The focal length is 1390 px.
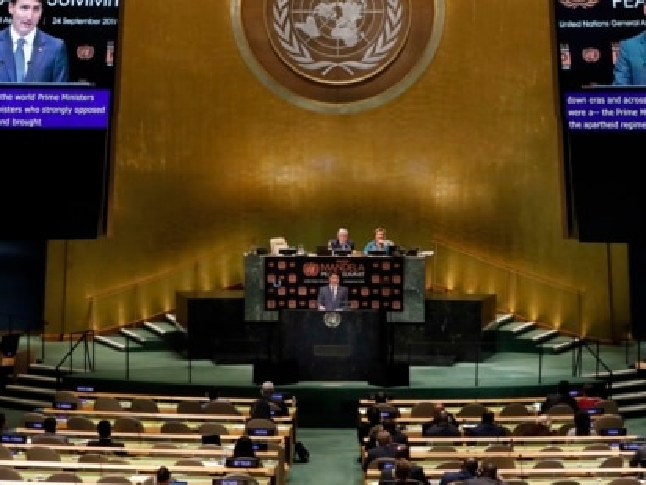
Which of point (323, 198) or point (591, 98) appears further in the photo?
point (323, 198)

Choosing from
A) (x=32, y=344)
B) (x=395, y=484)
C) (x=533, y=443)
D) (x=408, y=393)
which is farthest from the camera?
(x=32, y=344)

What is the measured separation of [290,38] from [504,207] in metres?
4.91

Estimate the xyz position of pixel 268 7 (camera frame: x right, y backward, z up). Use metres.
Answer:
(-0.98, -25.05, 4.24)

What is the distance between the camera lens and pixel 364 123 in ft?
83.0

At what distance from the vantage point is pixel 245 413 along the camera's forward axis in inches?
674

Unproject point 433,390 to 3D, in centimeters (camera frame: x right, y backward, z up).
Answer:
(157, -1978, -209)

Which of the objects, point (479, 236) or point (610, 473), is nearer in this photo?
point (610, 473)

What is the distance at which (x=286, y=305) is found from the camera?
71.7 feet

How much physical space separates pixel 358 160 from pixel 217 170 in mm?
2566

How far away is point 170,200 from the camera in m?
25.1

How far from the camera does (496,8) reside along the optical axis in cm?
2477

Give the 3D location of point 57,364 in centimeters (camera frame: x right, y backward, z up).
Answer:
(-415, -2183, -191)

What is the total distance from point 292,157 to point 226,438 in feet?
35.2

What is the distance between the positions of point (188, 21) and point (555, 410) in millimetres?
11382

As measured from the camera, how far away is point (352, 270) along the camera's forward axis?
21906mm

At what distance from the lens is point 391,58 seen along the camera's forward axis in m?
25.2

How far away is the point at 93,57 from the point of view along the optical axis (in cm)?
2137

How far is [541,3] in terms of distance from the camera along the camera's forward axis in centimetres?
2450

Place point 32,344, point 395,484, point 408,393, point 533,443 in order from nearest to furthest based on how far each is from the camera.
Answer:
point 395,484, point 533,443, point 408,393, point 32,344

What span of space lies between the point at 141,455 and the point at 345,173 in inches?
470

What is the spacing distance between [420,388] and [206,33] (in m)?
8.55

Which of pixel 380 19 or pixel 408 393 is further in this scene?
pixel 380 19
